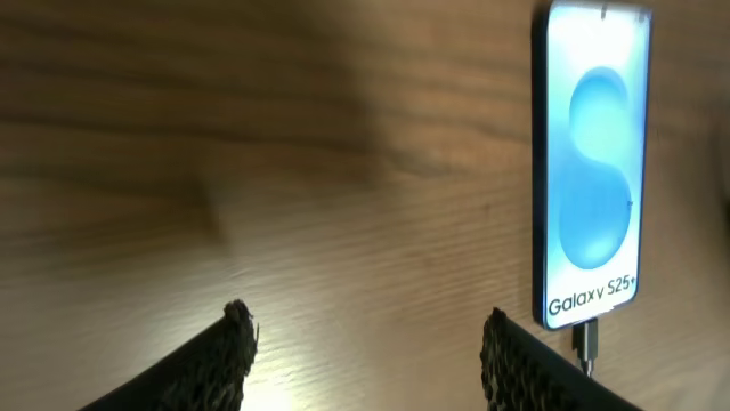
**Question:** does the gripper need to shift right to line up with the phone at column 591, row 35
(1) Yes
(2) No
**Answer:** 1

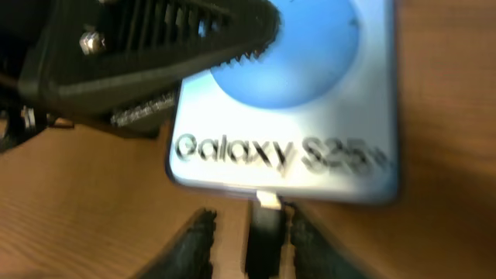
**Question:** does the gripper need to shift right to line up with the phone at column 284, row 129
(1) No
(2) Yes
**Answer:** 2

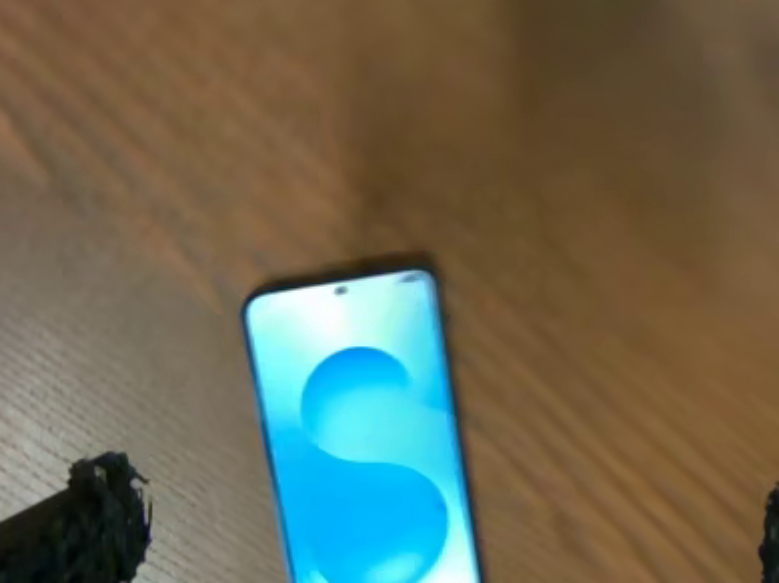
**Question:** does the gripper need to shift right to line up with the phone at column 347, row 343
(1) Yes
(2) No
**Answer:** 2

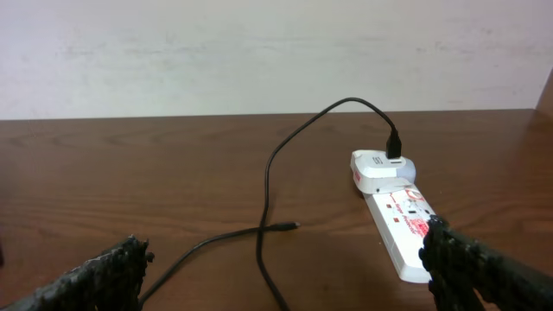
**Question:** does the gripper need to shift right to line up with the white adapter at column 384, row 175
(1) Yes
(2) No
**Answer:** 1

